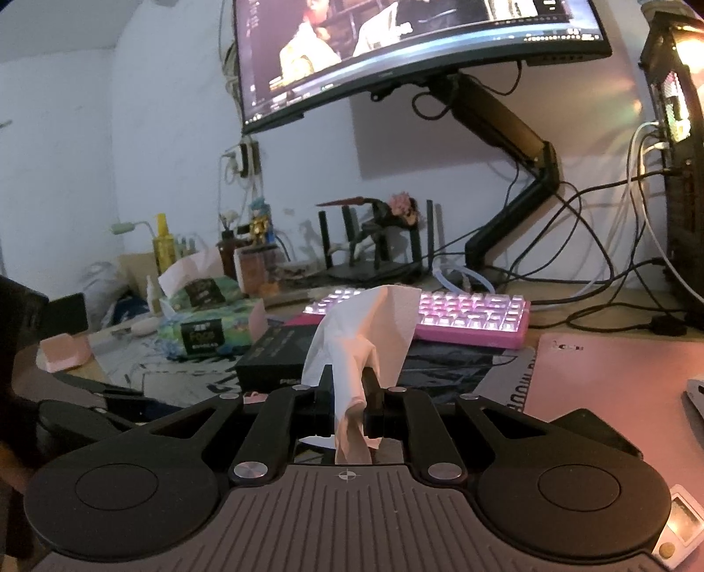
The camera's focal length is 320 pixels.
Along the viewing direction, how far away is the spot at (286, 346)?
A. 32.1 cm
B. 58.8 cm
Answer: A
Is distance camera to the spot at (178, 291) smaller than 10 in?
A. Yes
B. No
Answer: B
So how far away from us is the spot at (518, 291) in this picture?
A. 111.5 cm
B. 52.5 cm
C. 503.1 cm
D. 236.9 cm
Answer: B
